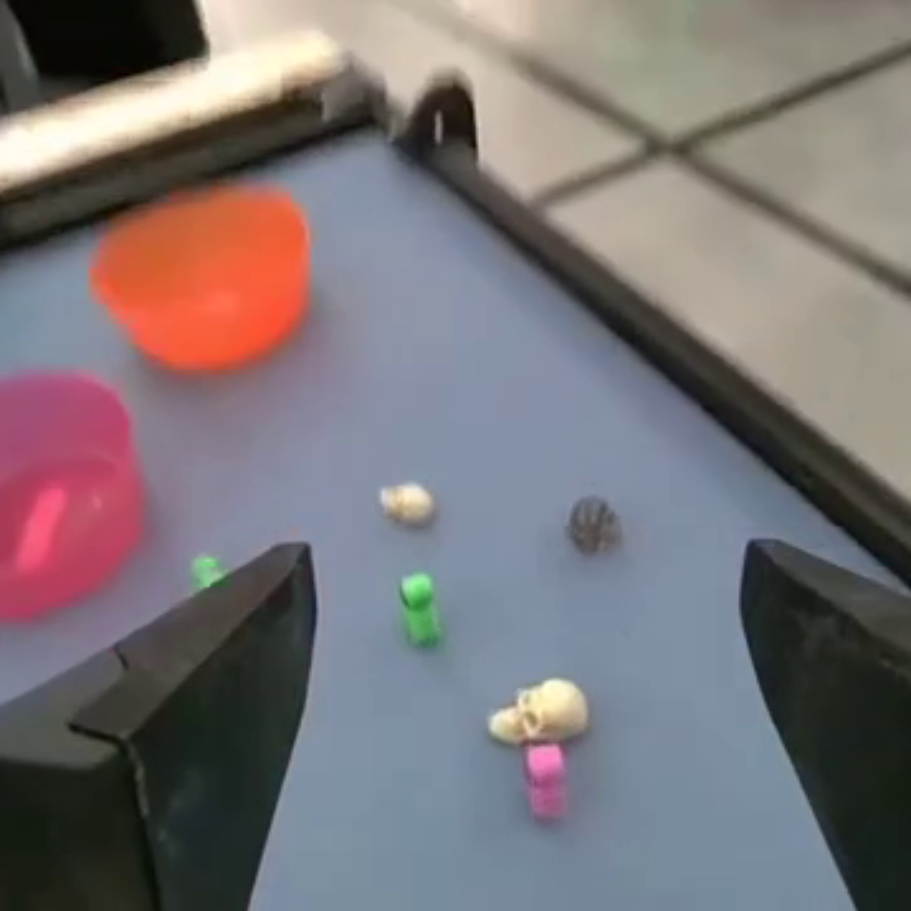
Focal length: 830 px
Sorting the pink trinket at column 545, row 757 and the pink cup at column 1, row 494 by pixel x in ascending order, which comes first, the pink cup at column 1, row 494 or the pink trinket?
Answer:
the pink cup
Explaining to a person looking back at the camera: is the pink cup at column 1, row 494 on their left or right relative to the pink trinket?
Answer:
right
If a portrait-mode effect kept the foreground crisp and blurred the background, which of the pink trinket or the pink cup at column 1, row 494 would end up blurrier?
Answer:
the pink cup
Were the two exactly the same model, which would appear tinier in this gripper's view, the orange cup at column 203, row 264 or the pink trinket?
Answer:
the orange cup
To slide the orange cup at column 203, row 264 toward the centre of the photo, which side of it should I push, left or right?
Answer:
left
